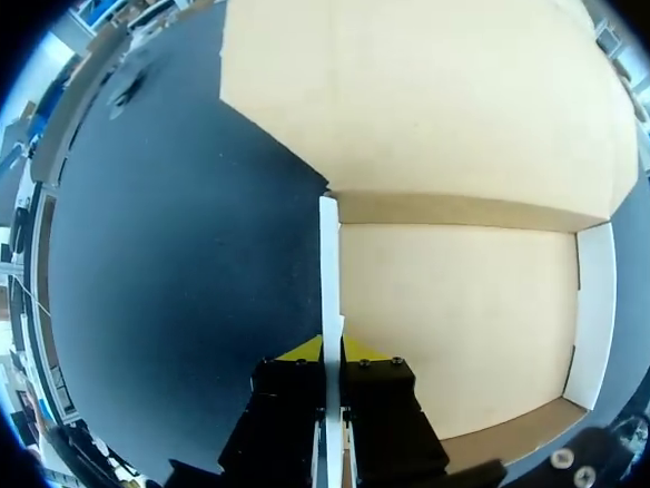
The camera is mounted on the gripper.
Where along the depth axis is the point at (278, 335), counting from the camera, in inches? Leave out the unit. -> 4.6
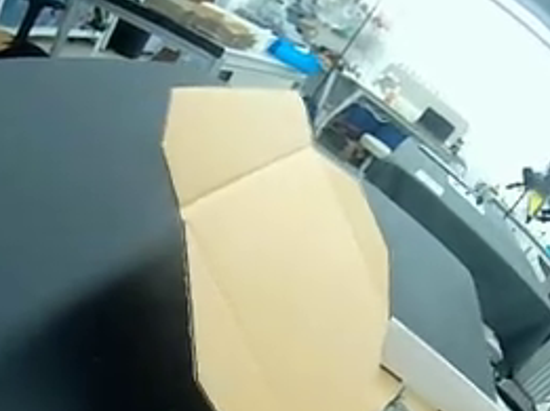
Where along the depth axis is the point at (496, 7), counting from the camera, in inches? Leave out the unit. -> 150.4
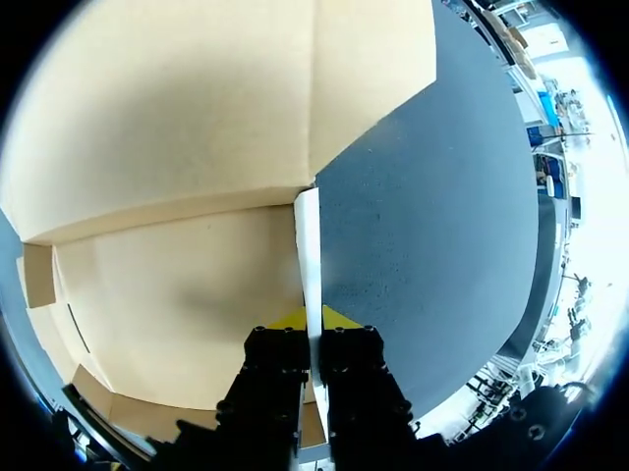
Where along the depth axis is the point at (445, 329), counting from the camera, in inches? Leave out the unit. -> 5.8
